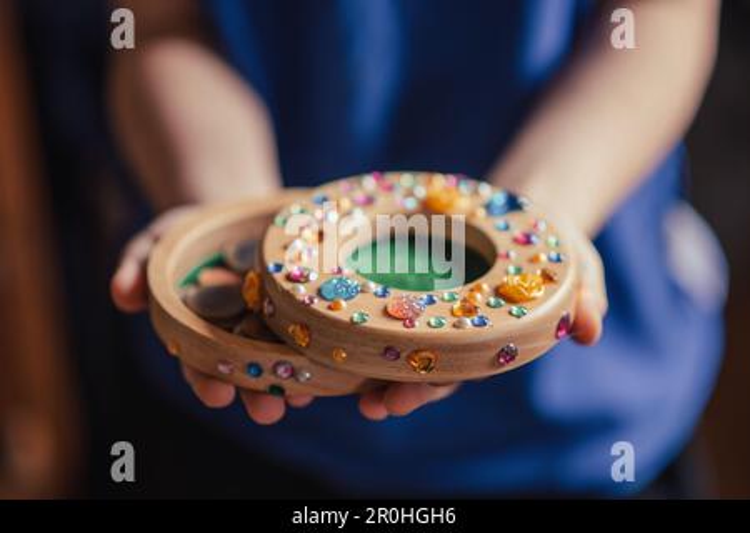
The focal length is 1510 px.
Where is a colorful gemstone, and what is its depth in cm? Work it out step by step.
Position in the image: (522, 287)
Opposite edges: (497, 290), (544, 283)
Apparent size = √((544 - 497)² + (290 - 283)²) = 48 px
Actual size ≈ 1.6 cm
Depth = focal length · actual size / apparent size = 1510 · 1.6 / 48 = 50.3 cm
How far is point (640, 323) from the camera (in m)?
0.700
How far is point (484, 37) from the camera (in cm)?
66.4
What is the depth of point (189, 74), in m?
0.695
